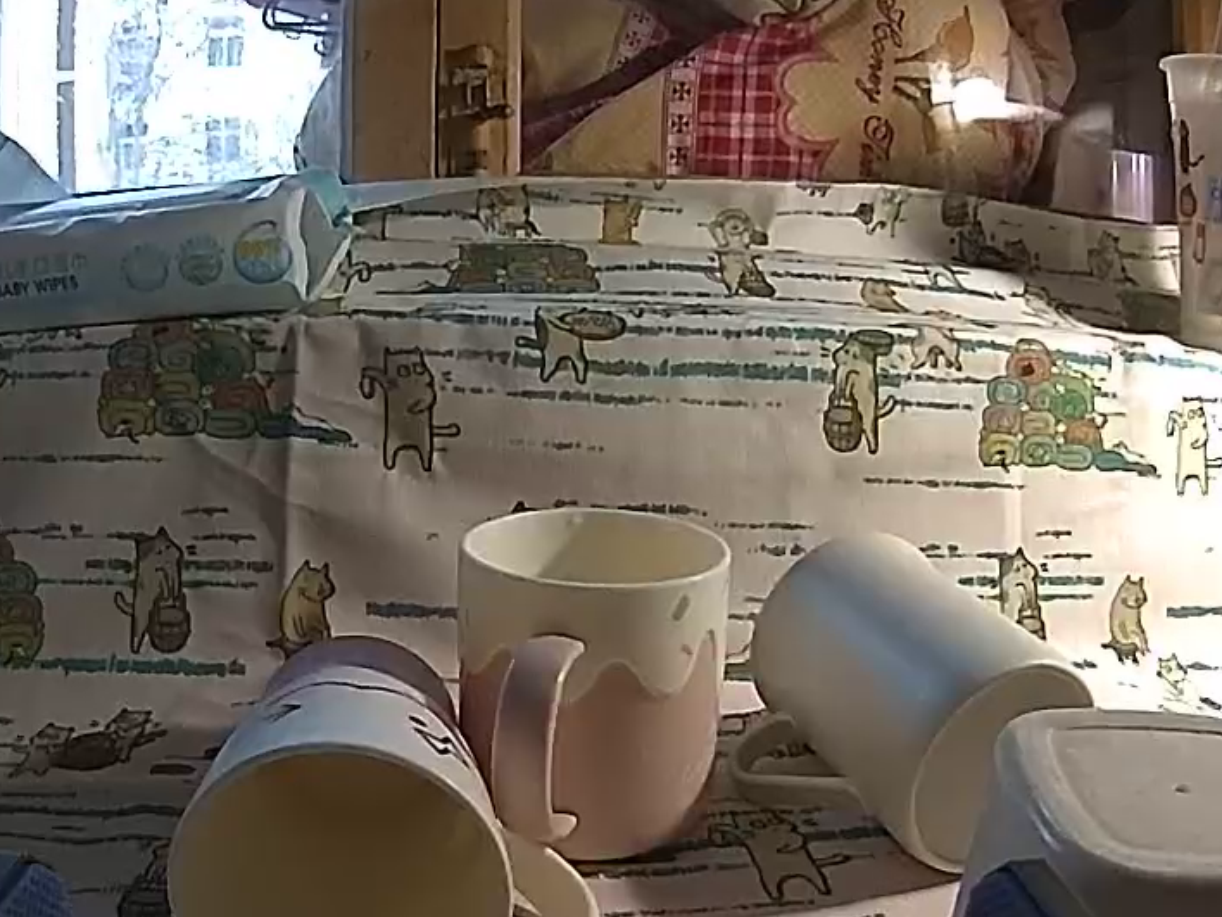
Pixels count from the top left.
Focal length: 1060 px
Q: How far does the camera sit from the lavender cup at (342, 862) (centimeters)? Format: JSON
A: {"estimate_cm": 22.9}
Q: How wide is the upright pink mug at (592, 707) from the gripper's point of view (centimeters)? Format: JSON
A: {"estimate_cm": 7.5}
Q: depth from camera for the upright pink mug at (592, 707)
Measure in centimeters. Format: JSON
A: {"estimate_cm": 29.0}
